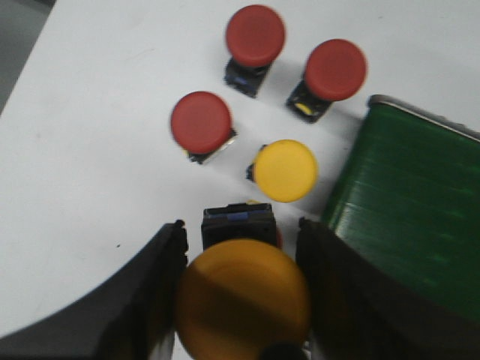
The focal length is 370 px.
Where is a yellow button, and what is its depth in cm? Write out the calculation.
Location: (286, 169)
Opposite edges: (263, 192), (308, 147)
Span in pixels = sqrt((308 - 263)^2 + (192 - 147)^2) = 64 px
Actual span ≈ 3.8 cm
Distance = focal length * actual span / span in pixels = 370 * 3.8 / 64 = 22.0 cm
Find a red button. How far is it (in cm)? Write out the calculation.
Location: (256, 29)
Opposite edges: (226, 36), (284, 36)
Span in pixels = 284 - 226 = 58 px
Actual span ≈ 3.6 cm
Distance = focal length * actual span / span in pixels = 370 * 3.6 / 58 = 23.0 cm
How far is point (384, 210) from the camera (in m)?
0.228
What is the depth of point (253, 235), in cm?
13.4
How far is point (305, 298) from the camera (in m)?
0.100
